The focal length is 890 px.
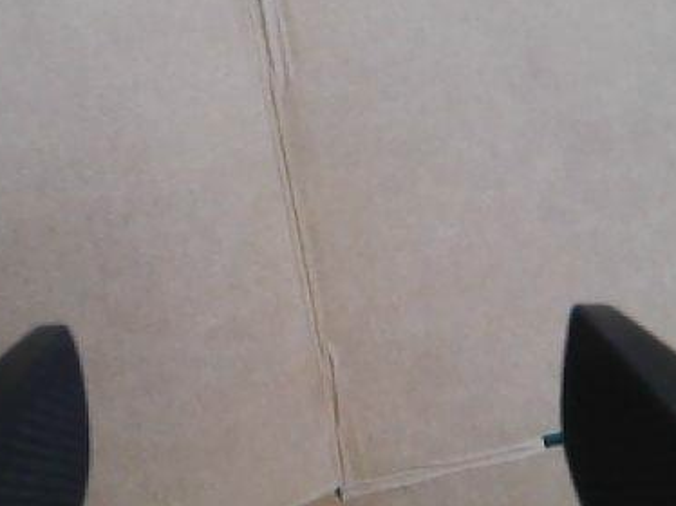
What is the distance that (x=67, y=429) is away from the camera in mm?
113

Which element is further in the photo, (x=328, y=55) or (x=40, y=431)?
(x=328, y=55)

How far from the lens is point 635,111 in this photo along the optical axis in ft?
0.824

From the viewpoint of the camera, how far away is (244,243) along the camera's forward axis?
0.809 feet

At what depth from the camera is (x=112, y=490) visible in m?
0.257

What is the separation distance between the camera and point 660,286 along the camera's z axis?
26.3cm

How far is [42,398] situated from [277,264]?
0.483ft

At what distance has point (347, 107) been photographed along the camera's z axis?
0.242 metres

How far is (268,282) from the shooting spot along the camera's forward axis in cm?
25.0

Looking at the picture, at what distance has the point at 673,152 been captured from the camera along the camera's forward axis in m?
0.255

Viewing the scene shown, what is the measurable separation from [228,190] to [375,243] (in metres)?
0.043

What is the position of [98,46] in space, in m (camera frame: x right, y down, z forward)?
(-0.063, -0.055, 0.231)

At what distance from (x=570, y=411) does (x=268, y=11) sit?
15.0cm

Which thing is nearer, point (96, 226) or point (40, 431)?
point (40, 431)

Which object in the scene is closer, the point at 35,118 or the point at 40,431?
the point at 40,431

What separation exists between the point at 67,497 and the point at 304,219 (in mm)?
141

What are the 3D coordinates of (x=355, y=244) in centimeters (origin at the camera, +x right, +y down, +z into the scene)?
(0.5, -0.2, 25.0)

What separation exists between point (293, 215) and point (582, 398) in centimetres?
14.2

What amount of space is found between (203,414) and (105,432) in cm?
2.7

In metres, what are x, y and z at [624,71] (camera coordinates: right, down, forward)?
(0.080, -0.051, 0.248)

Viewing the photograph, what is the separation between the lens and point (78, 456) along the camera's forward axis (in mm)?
118
